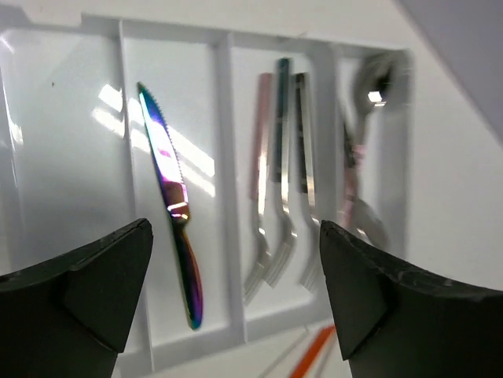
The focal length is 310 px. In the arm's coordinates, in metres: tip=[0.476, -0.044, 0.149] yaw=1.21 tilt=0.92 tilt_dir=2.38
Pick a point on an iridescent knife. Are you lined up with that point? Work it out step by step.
Iridescent knife: pixel (174, 190)
Going straight down, the gripper lands at: (172, 203)
Error right in the picture: about 0.002 m
Error up in the picture: about 0.010 m
Picture right, in the arm's axes = (cos(yaw), sin(yaw)) = (cos(1.21), sin(1.21)) = (0.353, 0.936)
Picture up, in the arm's axes = (-sin(yaw), cos(yaw)) = (-0.936, 0.353)
Move = error right * picture right + error up * picture up = 0.002 * (0.353, 0.936) + 0.010 * (-0.936, 0.353) = (-0.009, 0.005) m
New position = tip + move = (0.476, -0.044) + (-0.009, 0.005) = (0.467, -0.039) m
Distance to move = sqrt((-0.009)^2 + 0.005^2) = 0.010 m
Lined up (within 0.02 m)? 0.010 < 0.02, so yes
